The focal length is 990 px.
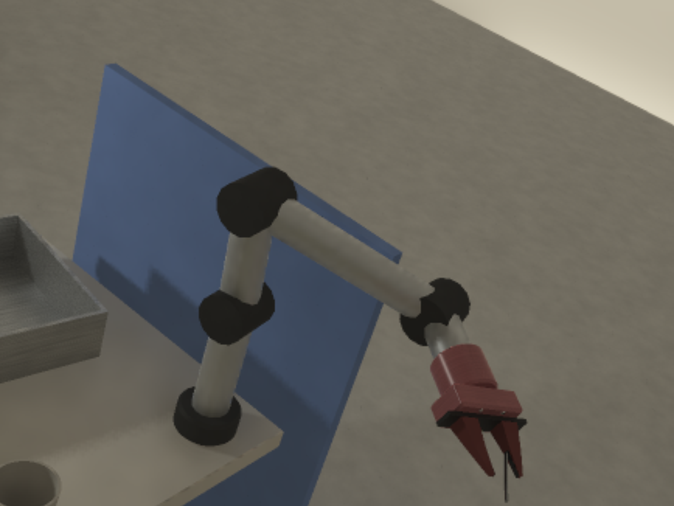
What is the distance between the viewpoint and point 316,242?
109.7 centimetres

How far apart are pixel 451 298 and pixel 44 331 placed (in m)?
0.495

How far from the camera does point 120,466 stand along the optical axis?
1154 mm

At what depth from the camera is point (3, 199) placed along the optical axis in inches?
108.32

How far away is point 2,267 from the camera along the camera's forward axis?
140.2 centimetres

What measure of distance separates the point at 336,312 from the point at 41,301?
1.333 ft

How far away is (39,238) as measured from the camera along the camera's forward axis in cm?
136.1

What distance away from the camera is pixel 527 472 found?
238.9 cm

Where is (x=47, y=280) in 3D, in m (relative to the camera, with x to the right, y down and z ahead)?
(-0.396, 0.037, 1.362)

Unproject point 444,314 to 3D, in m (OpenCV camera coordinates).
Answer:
(0.124, 0.071, 1.138)

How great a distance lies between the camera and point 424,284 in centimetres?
115.8

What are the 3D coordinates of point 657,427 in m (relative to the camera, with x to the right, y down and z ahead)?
(0.880, 0.479, 2.705)

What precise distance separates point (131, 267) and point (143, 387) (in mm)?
325

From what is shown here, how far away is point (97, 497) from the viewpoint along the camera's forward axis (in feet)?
3.628

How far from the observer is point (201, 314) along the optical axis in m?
1.144
